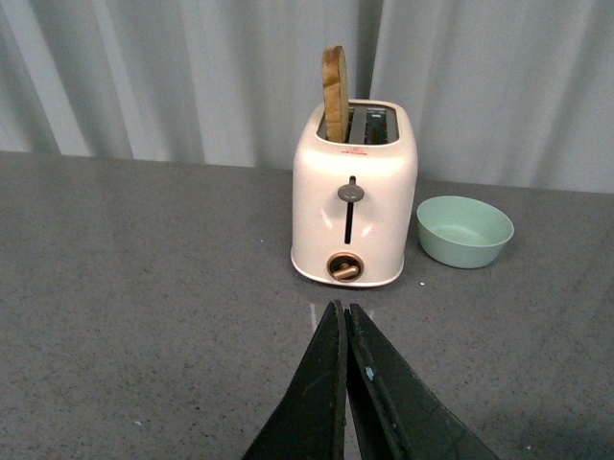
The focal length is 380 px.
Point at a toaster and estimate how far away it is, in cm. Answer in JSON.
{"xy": [352, 186], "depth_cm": 34.1}
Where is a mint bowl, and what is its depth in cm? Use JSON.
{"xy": [463, 232], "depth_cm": 54.6}
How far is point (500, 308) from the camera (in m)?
0.423
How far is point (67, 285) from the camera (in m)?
0.447
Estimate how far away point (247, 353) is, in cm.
36.6
